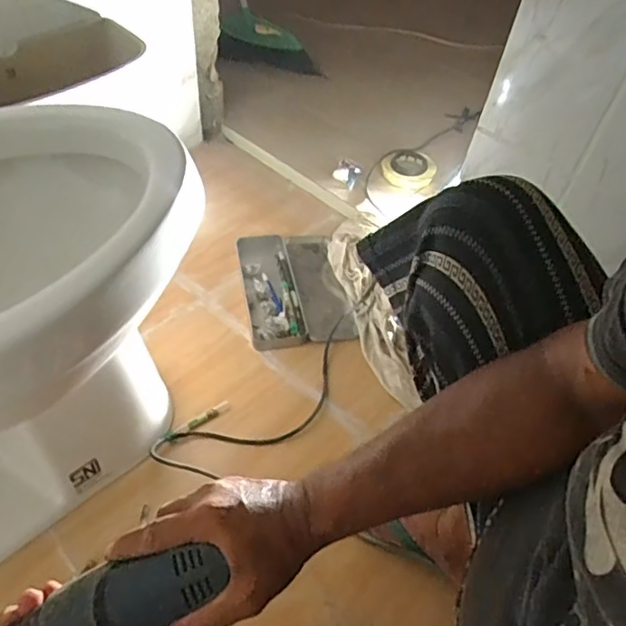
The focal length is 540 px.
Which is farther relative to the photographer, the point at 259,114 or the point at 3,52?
the point at 259,114

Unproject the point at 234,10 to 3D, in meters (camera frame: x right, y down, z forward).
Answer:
(-0.209, -0.803, 1.396)

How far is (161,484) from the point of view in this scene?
0.748 meters

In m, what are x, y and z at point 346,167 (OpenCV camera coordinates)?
(0.074, -0.325, 1.188)

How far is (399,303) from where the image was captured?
0.571 meters

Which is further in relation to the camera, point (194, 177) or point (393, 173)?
point (393, 173)

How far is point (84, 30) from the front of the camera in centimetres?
92.7

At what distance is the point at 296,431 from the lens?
0.811 metres

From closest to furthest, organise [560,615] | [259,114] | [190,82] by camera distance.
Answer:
[560,615], [190,82], [259,114]

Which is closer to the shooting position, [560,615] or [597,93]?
[560,615]

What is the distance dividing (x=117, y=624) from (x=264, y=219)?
0.837 m

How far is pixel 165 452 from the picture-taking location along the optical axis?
30.45 inches

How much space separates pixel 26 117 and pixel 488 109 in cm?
55.1

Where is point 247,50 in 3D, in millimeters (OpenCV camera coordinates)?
(-170, -683, 1372)

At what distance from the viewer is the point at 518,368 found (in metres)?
0.415

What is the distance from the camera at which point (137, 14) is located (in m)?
1.032

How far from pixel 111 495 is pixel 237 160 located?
816mm

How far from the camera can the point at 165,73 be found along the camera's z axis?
1147 mm

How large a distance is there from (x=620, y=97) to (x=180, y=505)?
0.611m

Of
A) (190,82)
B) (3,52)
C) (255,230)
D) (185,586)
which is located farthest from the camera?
(190,82)

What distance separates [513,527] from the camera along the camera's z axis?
1.237ft

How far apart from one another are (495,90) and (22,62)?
0.770 m

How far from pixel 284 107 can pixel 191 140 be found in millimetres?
271
